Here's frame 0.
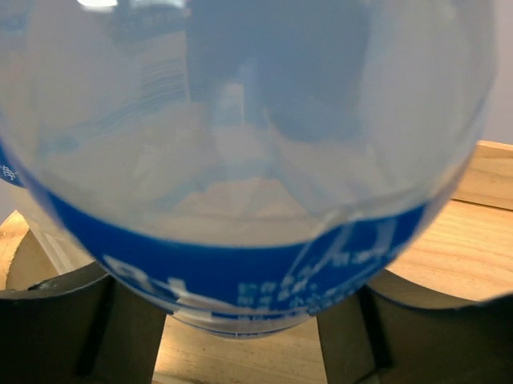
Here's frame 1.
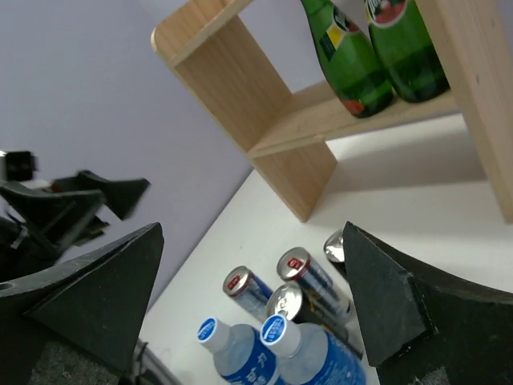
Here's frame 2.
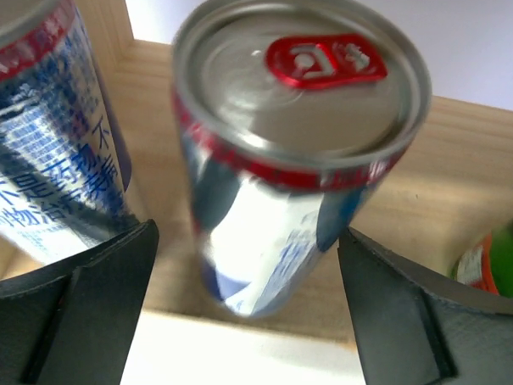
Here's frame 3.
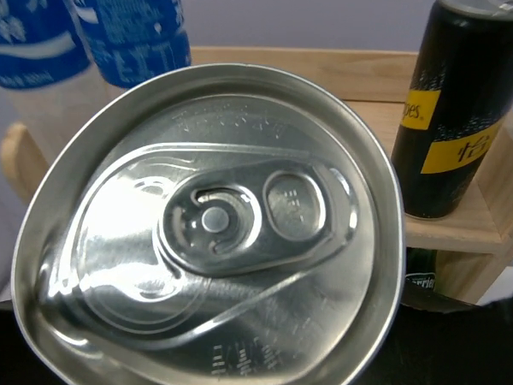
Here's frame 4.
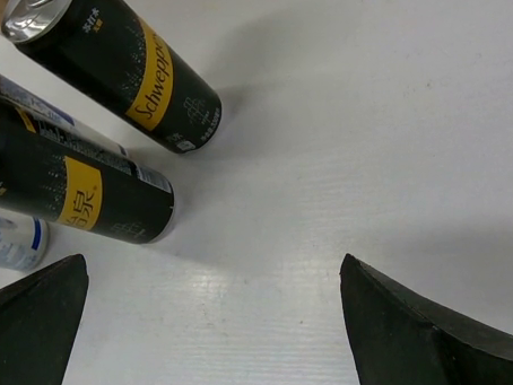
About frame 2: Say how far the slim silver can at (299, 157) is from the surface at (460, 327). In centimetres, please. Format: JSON {"answer_cm": 4.2}
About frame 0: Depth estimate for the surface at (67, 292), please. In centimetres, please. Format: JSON {"answer_cm": 6.6}
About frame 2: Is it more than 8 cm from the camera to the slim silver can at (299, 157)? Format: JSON {"answer": false}
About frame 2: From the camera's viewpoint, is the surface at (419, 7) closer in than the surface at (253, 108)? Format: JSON {"answer": false}
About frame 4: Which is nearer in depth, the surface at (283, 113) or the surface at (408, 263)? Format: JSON {"answer": "surface at (408, 263)"}
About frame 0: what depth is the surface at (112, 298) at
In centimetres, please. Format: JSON {"answer_cm": 8.2}
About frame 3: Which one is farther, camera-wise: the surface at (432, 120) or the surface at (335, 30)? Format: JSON {"answer": "surface at (335, 30)"}
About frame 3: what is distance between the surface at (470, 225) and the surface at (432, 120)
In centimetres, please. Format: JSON {"answer_cm": 10.0}
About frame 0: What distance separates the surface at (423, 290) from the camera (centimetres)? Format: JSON {"answer_cm": 7.6}
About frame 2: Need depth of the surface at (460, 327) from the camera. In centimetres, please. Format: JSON {"answer_cm": 5.9}
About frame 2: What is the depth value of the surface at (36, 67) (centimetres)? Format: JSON {"answer_cm": 6.8}
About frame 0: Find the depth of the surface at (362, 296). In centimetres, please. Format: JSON {"answer_cm": 7.6}
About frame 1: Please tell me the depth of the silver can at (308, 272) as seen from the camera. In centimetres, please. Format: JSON {"answer_cm": 42.1}
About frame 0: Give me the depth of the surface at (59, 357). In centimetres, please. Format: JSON {"answer_cm": 6.3}
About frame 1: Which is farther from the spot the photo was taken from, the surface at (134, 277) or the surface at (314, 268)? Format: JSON {"answer": "surface at (314, 268)"}
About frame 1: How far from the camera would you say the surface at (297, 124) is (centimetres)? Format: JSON {"answer_cm": 55.6}
